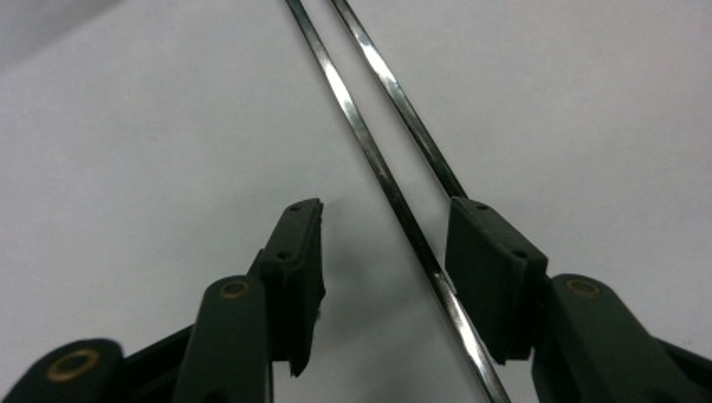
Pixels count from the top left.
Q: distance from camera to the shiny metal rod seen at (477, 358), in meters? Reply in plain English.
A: 0.118 m.
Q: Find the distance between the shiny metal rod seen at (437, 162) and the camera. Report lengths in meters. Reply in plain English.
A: Around 0.115 m.
